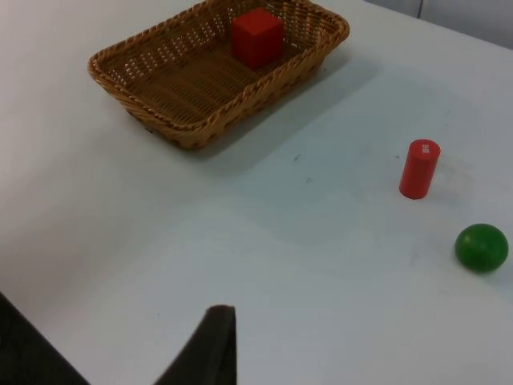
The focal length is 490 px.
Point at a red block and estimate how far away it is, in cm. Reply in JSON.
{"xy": [257, 31], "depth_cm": 60.8}
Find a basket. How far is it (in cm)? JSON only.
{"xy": [175, 75], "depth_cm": 64.5}
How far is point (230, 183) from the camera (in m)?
0.536
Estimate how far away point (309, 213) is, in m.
0.504
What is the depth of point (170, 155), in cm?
56.9
